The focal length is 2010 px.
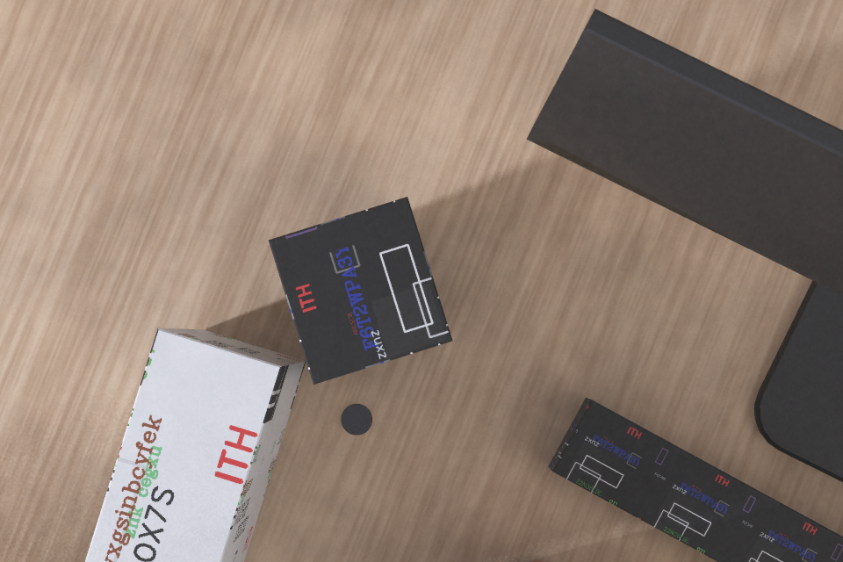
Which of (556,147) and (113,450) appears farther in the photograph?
(113,450)

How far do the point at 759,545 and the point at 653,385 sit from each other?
0.362 ft

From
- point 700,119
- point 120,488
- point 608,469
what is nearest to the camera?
point 700,119

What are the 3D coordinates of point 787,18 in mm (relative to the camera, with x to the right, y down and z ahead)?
(211, -151, 1158)

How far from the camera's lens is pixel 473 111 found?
1.156 metres

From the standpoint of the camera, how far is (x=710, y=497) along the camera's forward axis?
1110 mm

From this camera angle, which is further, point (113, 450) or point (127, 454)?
point (113, 450)

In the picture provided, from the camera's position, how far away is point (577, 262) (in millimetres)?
1154

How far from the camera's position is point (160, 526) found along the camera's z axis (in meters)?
0.951

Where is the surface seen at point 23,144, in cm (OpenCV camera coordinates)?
(-22.9, -7.9, 115.6)

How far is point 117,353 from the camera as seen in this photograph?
45.38 inches

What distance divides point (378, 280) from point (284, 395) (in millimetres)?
124

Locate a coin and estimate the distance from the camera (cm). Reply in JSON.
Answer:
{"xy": [356, 419], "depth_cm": 114.9}

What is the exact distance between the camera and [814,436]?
1141 millimetres

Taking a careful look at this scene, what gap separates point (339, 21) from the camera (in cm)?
115.8

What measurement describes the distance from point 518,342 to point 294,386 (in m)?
0.134

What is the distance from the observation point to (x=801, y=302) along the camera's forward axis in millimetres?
1153

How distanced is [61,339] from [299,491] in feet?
0.534
